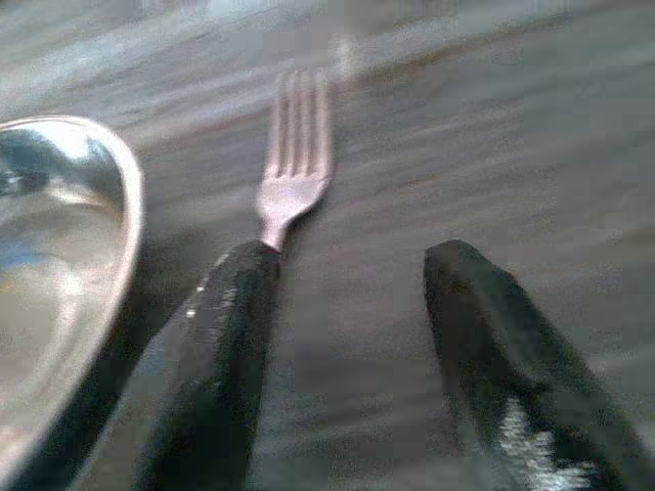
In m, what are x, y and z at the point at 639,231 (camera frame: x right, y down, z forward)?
(0.079, -0.002, 0.105)

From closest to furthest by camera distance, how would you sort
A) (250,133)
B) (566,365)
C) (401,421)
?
(566,365) < (401,421) < (250,133)

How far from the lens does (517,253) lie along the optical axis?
0.11 metres

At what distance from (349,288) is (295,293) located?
16mm

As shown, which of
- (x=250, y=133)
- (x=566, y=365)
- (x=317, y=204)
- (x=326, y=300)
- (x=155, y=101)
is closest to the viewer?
(x=566, y=365)

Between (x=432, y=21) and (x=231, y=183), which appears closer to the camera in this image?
(x=231, y=183)

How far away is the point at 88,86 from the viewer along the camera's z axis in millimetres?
223

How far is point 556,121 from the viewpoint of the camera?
0.13 metres

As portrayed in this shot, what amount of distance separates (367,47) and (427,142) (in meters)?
0.06

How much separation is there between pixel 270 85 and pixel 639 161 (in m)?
0.14

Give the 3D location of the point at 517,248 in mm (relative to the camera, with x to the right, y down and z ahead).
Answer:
(50, 2, 109)

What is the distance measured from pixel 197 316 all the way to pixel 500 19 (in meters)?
0.17

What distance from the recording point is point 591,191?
114mm

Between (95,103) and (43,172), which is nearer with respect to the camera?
(43,172)

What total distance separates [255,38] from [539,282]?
0.571ft

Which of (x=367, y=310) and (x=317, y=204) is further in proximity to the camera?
(x=317, y=204)

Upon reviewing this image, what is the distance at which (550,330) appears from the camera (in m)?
0.07

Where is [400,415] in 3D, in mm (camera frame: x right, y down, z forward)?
(16, 39, 92)

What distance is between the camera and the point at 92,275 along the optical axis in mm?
142

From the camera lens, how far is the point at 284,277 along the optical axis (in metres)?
0.12

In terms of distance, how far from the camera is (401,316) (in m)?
0.10

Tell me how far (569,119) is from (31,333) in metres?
0.18

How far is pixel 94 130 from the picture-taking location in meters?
0.13
